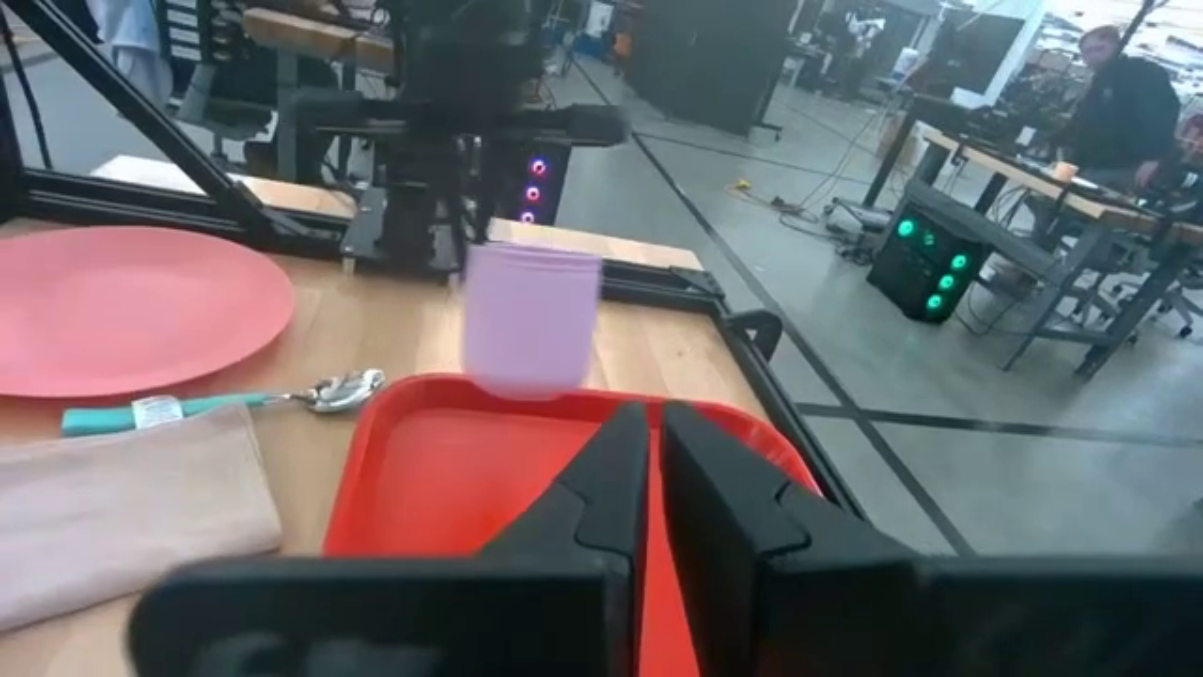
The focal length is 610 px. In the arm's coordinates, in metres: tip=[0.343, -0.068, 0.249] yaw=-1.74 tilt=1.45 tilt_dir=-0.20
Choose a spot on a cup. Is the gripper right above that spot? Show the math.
Cup: pixel (531, 322)
Spot straight below the gripper: below the image
Offset right in the image ≈ -0.029 m
Offset up in the image ≈ 0.237 m
Image right, in the arm's axes = (cos(yaw), sin(yaw)) = (cos(-1.74), sin(-1.74)) = (-0.168, -0.986)
Image up, in the arm's axes = (-sin(yaw), cos(yaw)) = (0.986, -0.168)
Move = offset right × image right + offset up × image up = -0.029 × (-0.168, -0.986) + 0.237 × (0.986, -0.168) = (0.239, -0.011) m
Target = tip + move = (0.343, -0.068) + (0.239, -0.011) = (0.582, -0.079) m
Length of the move = √(0.239² + (-0.011)²) = 0.239 m
Lined up (within 0.02 m)? 0.239 ≥ 0.02, so no
